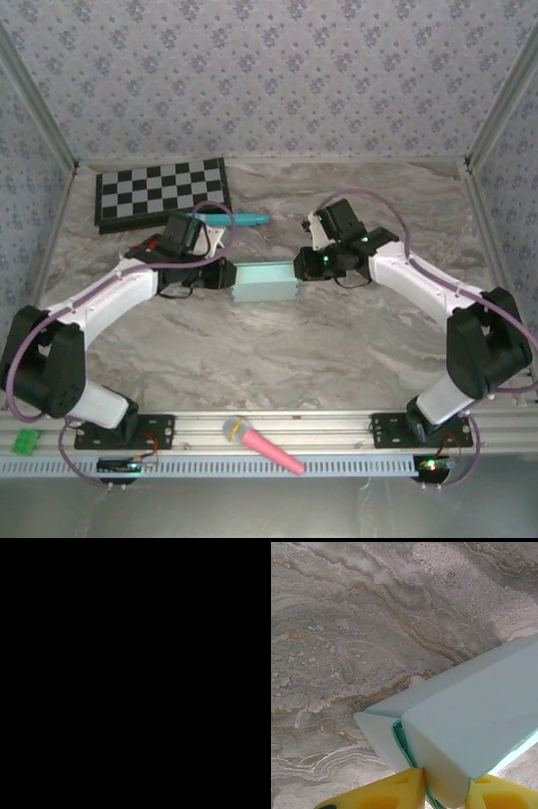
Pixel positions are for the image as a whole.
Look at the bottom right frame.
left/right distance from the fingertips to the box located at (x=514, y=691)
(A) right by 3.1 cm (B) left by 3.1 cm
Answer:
A
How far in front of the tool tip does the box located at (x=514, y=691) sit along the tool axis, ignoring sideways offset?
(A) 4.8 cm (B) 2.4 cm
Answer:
B
